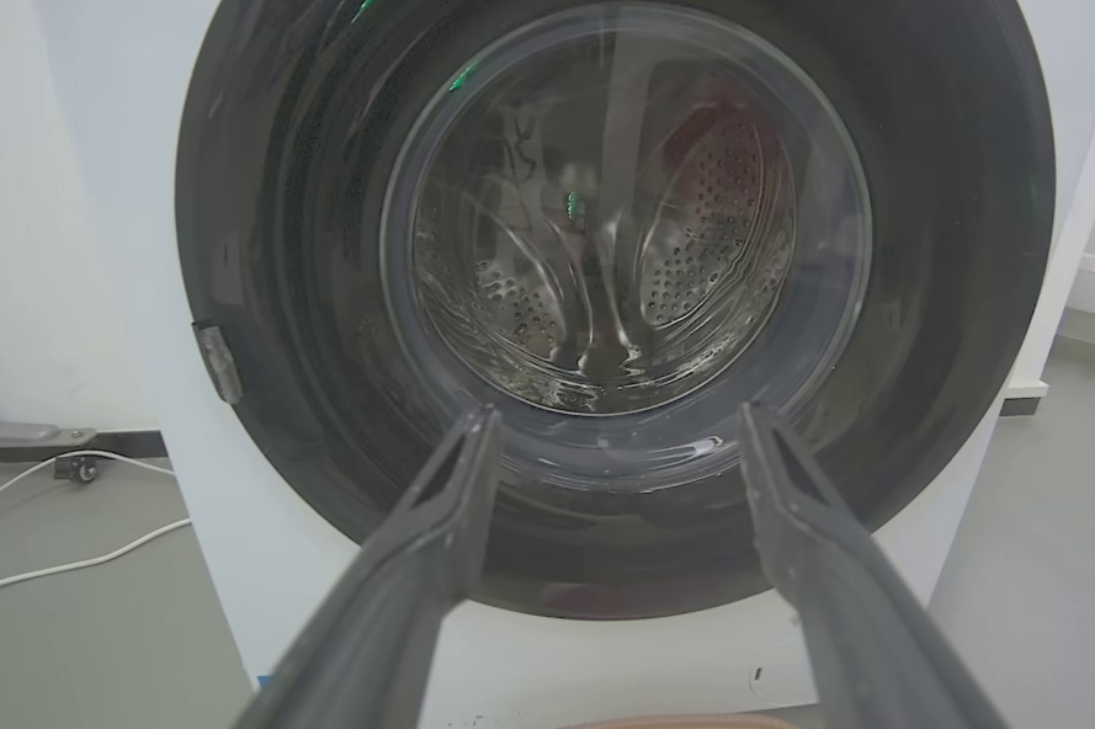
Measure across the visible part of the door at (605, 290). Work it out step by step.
Physical span ≈ 49.0 cm
Edges: (187, 290), (1037, 290)
Apparent span = 1037 − 187 = 850 px
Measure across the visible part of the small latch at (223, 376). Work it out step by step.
Physical span ≈ 4.7 cm
Edges: (207, 327), (233, 405)
Apparent span = √((233 − 207)² + (405 − 327)²) = 82 px
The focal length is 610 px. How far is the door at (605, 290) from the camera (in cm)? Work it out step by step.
Depth = focal length × physical span / apparent span = 610 × 49.0 / 850 = 35.2 cm
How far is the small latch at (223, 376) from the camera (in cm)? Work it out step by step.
Depth = focal length × physical span / apparent span = 610 × 4.7 / 82 = 35.0 cm
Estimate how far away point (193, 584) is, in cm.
78.2
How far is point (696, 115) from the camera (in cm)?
37.5
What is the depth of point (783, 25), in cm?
31.2
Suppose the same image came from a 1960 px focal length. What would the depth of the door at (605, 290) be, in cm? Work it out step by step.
Depth = focal length × physical span / apparent span = 1960 × 49.0 / 850 = 113.0 cm
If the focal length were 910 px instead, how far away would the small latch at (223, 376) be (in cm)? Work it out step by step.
Depth = focal length × physical span / apparent span = 910 × 4.7 / 82 = 52.2 cm
